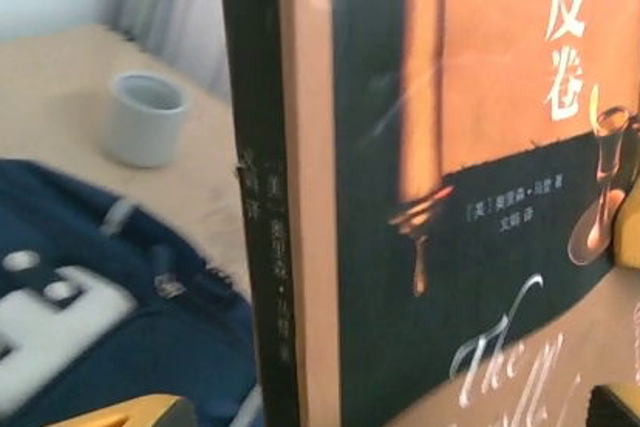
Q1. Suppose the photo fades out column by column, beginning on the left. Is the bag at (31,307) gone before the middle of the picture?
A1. yes

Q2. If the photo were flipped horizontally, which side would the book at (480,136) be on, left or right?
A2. left

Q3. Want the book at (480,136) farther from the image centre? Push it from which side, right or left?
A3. left

